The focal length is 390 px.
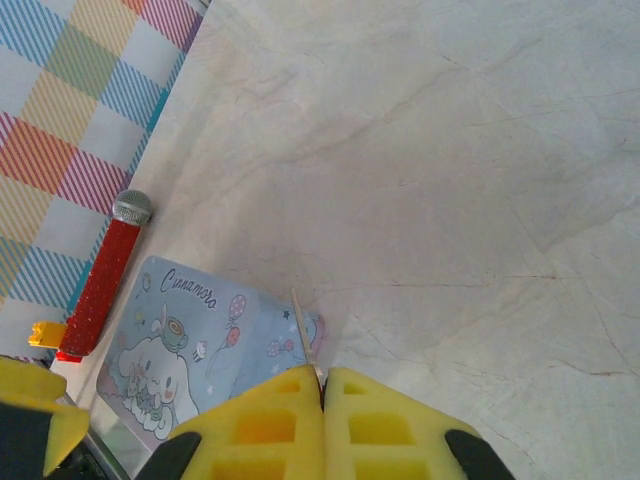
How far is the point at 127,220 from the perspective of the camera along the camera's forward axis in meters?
0.52

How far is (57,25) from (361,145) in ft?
1.87

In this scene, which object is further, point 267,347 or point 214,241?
point 214,241

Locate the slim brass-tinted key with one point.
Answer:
[302,337]

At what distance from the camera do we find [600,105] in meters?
0.24

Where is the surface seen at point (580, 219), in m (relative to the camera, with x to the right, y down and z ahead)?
(0.151, -0.012, 0.222)

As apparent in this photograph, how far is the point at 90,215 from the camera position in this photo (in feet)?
2.22

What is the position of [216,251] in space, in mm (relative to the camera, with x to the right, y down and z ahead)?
(-108, 11, 429)

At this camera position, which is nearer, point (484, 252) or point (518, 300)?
point (518, 300)

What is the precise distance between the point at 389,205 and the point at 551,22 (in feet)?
0.56

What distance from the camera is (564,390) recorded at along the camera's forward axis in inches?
7.87

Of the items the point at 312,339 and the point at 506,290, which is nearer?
the point at 506,290

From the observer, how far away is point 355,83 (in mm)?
382

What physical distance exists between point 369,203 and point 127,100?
0.58 meters

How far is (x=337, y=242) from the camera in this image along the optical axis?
328 mm

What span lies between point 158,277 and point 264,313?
0.13m

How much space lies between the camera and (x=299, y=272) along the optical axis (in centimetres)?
34.2

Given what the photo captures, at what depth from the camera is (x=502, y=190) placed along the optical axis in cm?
25.6
